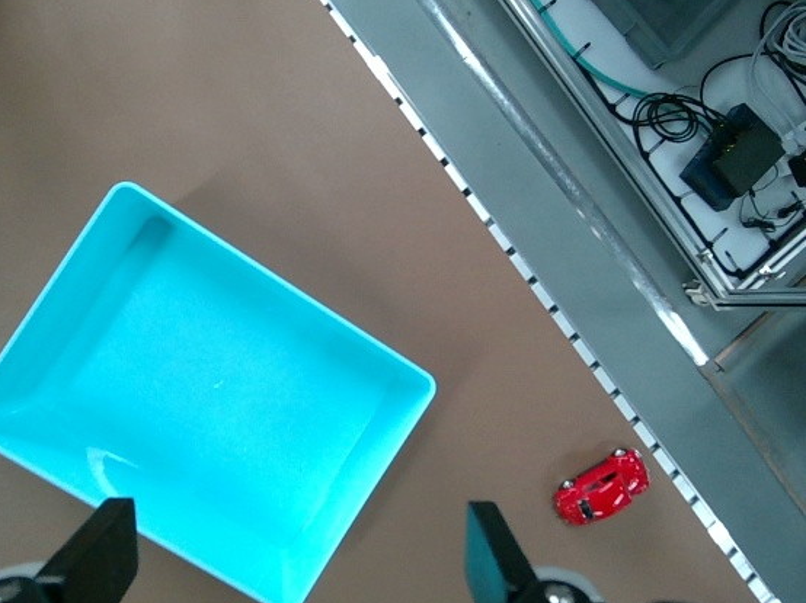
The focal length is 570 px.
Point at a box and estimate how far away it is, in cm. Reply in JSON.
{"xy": [22, 350], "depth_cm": 47.0}
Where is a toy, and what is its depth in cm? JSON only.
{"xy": [601, 486], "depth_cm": 58.5}
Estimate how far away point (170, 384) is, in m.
0.560
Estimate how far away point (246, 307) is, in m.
0.566
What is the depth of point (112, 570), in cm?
13.5
